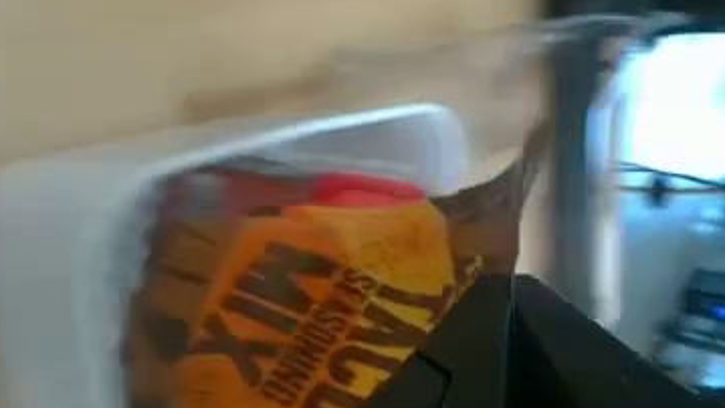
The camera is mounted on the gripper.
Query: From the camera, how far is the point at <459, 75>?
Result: 40.5 cm.
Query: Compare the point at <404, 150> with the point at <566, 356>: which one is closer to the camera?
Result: The point at <566, 356>.
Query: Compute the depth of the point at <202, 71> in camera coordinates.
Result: 26.4 cm.
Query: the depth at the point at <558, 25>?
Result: 48.1 cm.
